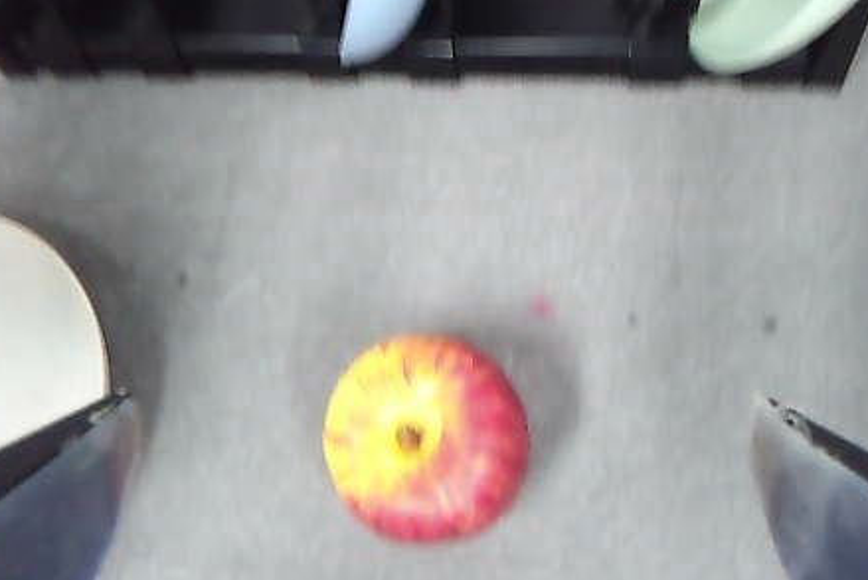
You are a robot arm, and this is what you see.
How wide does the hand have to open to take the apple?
My estimate is 6.9 cm.
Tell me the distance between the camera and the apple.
About 29.3 cm from the camera.
